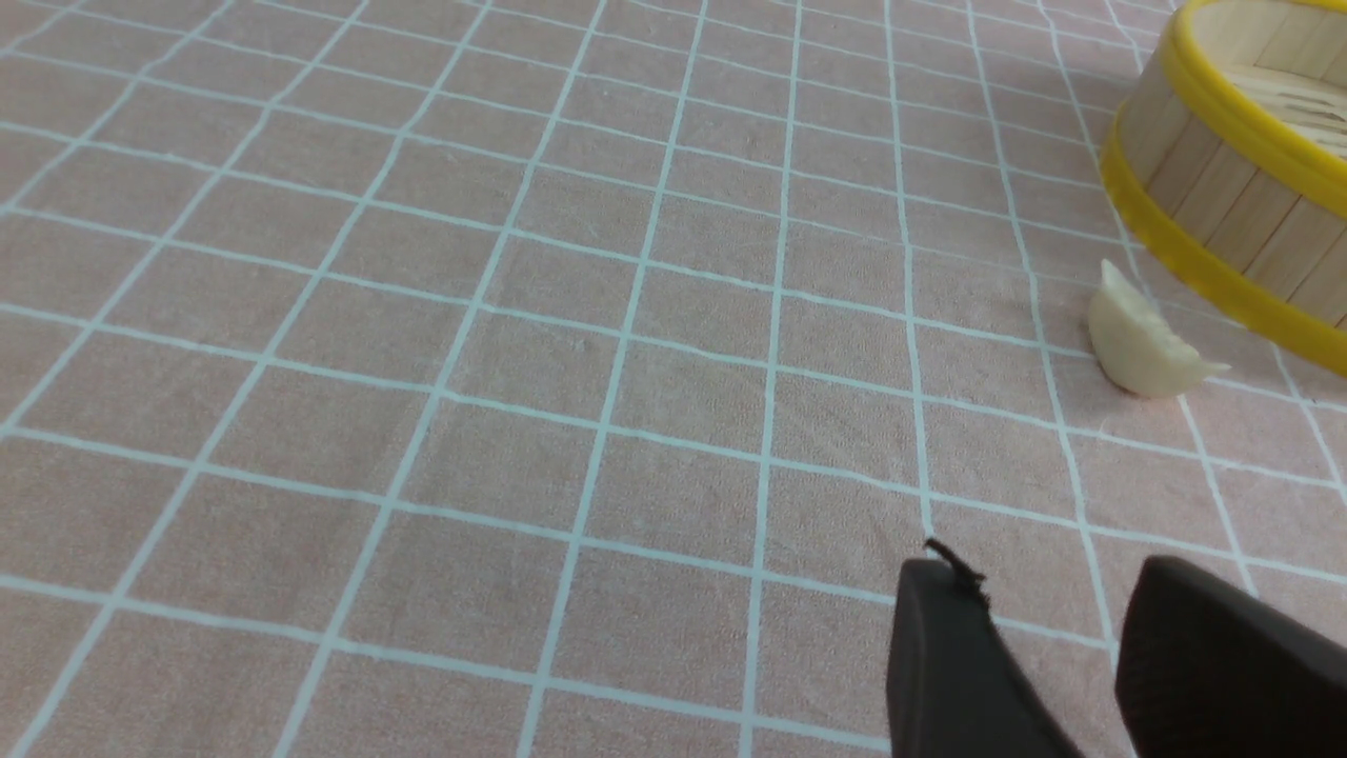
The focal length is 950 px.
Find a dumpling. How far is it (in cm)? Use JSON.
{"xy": [1142, 341], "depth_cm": 32.7}
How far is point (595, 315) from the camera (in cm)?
30.9
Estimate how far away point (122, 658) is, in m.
0.204
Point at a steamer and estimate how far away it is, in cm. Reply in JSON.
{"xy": [1232, 212], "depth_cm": 35.9}
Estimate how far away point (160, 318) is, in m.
0.273
